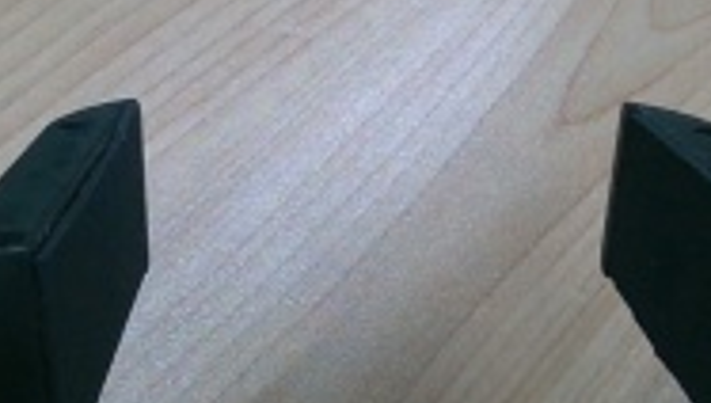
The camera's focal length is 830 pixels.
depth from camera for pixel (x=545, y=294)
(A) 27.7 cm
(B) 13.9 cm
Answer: (B) 13.9 cm
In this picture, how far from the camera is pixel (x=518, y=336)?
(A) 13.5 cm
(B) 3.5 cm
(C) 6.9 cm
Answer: (A) 13.5 cm
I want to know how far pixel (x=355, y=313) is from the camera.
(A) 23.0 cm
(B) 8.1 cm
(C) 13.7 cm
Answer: (C) 13.7 cm
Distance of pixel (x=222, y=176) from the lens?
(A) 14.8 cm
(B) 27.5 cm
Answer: (A) 14.8 cm
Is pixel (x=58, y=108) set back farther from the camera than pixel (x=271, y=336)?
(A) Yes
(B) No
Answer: (A) Yes
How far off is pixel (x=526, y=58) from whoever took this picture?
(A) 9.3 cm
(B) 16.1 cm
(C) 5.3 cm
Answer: (B) 16.1 cm
